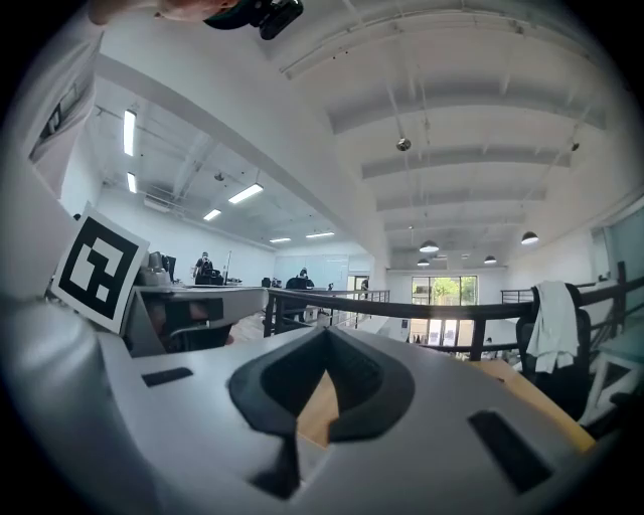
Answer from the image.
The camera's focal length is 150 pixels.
more distant: the spot at (401, 199) or the spot at (311, 172): the spot at (401, 199)
foreground pick, the spot at (267, 324) vs the spot at (423, 193): the spot at (267, 324)
the spot at (219, 301) depth value: 0.12 m
the spot at (358, 126)/the spot at (388, 216) farther from lens: the spot at (388, 216)
